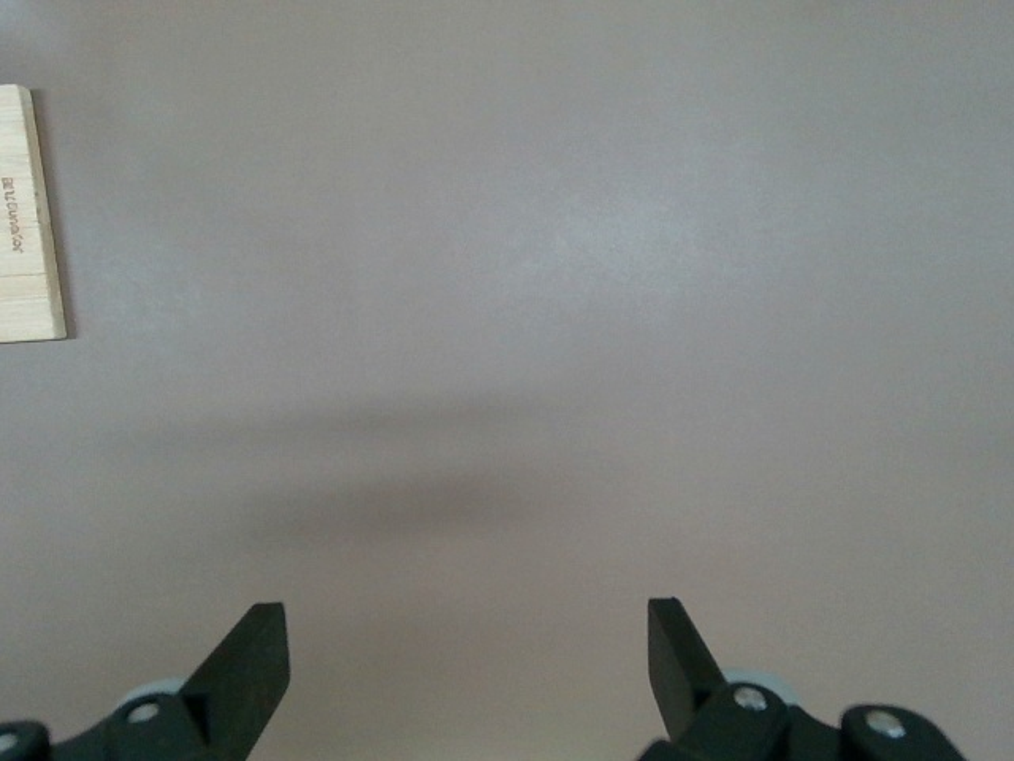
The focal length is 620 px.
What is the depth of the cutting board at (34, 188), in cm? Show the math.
True size ~ 22.9 cm
Edges: (34, 102), (34, 341)
Size in the image = 341 - 102 = 239 px
Depth = focal length * true size / size in the image = 620 * 22.9 / 239 = 59.4 cm
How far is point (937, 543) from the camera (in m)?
0.610
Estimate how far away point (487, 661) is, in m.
0.638
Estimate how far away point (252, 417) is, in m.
0.615
